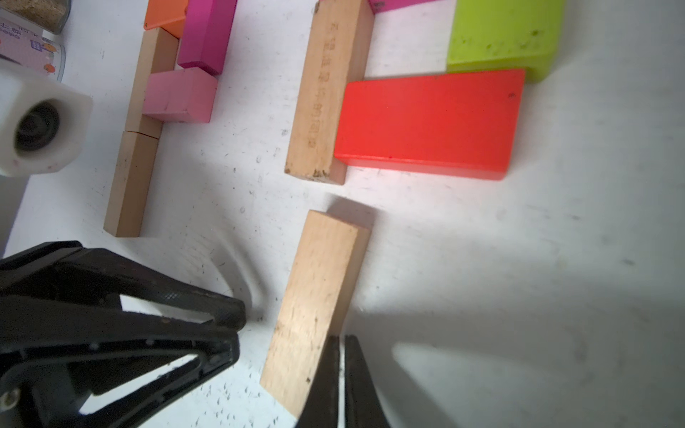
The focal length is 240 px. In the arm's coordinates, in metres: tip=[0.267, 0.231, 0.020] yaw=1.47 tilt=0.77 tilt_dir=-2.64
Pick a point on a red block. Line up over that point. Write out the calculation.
Red block: at (430, 122)
Going straight down, the gripper lands at: (351, 341)
Offset right in the image ~ 0.037 m
Offset up in the image ~ 0.077 m
Image right, in the arm's axes = (cos(yaw), sin(yaw)) = (cos(1.47), sin(1.47)) = (0.101, 0.995)
Image up, in the arm's axes = (-sin(yaw), cos(yaw)) = (-0.995, 0.101)
Move = offset right * image right + offset up * image up = 0.037 * (0.101, 0.995) + 0.077 * (-0.995, 0.101) = (-0.073, 0.045) m
Goal = tip + move = (0.267, 0.231) + (-0.073, 0.045) = (0.194, 0.276) m
Distance to move = sqrt((-0.073)**2 + 0.045**2) = 0.086 m
Lined up to begin with (within 0.02 m)? 0.086 >= 0.02, so no
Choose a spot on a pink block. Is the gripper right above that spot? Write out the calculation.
Pink block: at (179, 93)
Going straight down, the gripper lands at: (351, 341)
Offset right in the image ~ -0.112 m
Offset up in the image ~ 0.128 m
Image right, in the arm's axes = (cos(yaw), sin(yaw)) = (cos(1.47), sin(1.47)) = (0.101, 0.995)
Image up, in the arm's axes = (-sin(yaw), cos(yaw)) = (-0.995, 0.101)
Move = offset right * image right + offset up * image up = -0.112 * (0.101, 0.995) + 0.128 * (-0.995, 0.101) = (-0.139, -0.099) m
Goal = tip + move = (0.267, 0.231) + (-0.139, -0.099) = (0.128, 0.132) m
Distance to move = sqrt((-0.139)**2 + (-0.099)**2) = 0.171 m
Lined up (within 0.02 m)? 0.171 >= 0.02, so no
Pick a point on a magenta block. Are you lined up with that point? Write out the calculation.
Magenta block: at (206, 33)
Going straight down, the gripper lands at: (351, 341)
Offset right in the image ~ -0.088 m
Offset up in the image ~ 0.158 m
Image right, in the arm's axes = (cos(yaw), sin(yaw)) = (cos(1.47), sin(1.47)) = (0.101, 0.995)
Image up, in the arm's axes = (-sin(yaw), cos(yaw)) = (-0.995, 0.101)
Move = offset right * image right + offset up * image up = -0.088 * (0.101, 0.995) + 0.158 * (-0.995, 0.101) = (-0.166, -0.072) m
Goal = tip + move = (0.267, 0.231) + (-0.166, -0.072) = (0.101, 0.159) m
Distance to move = sqrt((-0.166)**2 + (-0.072)**2) = 0.181 m
Lined up (within 0.02 m)? 0.181 >= 0.02, so no
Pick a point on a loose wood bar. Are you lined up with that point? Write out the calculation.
Loose wood bar: at (318, 295)
Going straight down, the gripper lands at: (351, 341)
Offset right in the image ~ -0.007 m
Offset up in the image ~ 0.019 m
Image right, in the arm's axes = (cos(yaw), sin(yaw)) = (cos(1.47), sin(1.47)) = (0.101, 0.995)
Image up, in the arm's axes = (-sin(yaw), cos(yaw)) = (-0.995, 0.101)
Move = offset right * image right + offset up * image up = -0.007 * (0.101, 0.995) + 0.019 * (-0.995, 0.101) = (-0.020, -0.005) m
Goal = tip + move = (0.267, 0.231) + (-0.020, -0.005) = (0.247, 0.226) m
Distance to move = sqrt((-0.020)**2 + (-0.005)**2) = 0.021 m
Lined up (within 0.02 m)? 0.021 >= 0.02, so no
